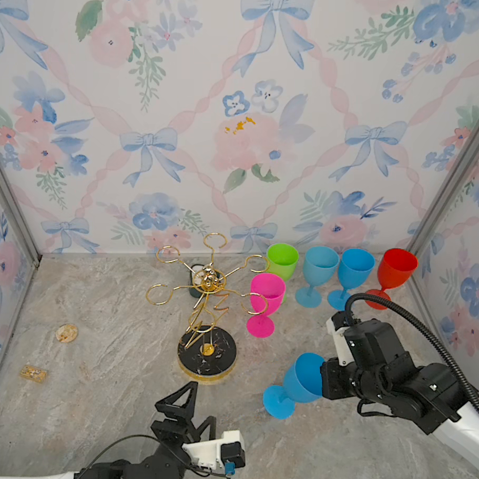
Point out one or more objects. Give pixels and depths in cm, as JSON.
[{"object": "round cracker piece", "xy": [65, 333], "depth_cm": 104.8}, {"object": "square cracker piece", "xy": [39, 375], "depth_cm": 96.3}]
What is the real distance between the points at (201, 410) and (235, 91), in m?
0.74
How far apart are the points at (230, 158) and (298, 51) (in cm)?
27.6
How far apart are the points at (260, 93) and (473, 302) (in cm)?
74.0
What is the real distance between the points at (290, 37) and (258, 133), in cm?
21.1
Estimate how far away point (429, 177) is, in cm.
105.5
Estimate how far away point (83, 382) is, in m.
0.96
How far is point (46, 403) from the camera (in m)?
0.93
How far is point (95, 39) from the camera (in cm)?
80.8
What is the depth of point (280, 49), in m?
0.83
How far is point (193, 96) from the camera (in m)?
0.90
